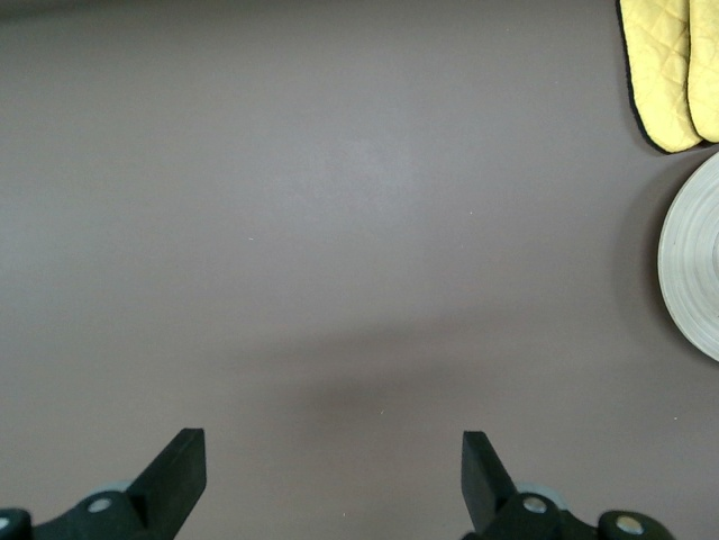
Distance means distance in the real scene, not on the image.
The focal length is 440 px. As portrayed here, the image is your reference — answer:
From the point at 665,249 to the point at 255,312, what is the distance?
509 mm

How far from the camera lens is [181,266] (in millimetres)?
556

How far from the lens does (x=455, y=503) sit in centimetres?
57.7

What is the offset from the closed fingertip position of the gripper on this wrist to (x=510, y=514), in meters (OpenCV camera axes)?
(0.045, -0.006, -0.063)

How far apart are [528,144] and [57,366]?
2.201 feet

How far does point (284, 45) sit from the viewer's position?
533mm

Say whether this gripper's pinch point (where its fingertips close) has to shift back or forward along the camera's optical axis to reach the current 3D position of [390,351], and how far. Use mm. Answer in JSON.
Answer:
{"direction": "forward", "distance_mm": 396}

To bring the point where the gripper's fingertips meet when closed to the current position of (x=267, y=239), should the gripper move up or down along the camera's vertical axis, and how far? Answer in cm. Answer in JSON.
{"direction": "up", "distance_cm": 10.7}

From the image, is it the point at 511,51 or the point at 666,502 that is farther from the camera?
the point at 666,502

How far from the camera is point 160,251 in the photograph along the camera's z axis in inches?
21.84

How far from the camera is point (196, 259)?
0.555 metres

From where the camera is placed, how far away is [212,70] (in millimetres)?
536

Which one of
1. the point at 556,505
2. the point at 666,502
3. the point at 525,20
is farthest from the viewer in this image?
the point at 666,502

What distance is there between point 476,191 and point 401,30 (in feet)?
0.713

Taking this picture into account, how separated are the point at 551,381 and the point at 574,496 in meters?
0.161

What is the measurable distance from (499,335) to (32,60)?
67.9cm

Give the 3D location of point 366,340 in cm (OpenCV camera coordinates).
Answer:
(0.5, 8.4, 55.9)

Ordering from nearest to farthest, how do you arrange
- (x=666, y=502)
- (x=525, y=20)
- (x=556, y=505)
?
(x=556, y=505), (x=525, y=20), (x=666, y=502)

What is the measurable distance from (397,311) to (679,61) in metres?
0.449

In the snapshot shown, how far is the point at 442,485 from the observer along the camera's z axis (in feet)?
1.886

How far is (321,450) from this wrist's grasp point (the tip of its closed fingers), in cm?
44.4

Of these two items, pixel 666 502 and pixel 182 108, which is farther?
pixel 666 502

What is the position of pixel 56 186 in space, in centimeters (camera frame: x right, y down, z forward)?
(-39.0, -11.3, 54.9)

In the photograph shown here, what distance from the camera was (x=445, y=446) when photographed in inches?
22.45

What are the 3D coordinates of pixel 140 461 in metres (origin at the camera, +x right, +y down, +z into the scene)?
(-0.297, 0.250, 0.577)

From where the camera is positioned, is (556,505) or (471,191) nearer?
(556,505)

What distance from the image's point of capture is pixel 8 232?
0.554m
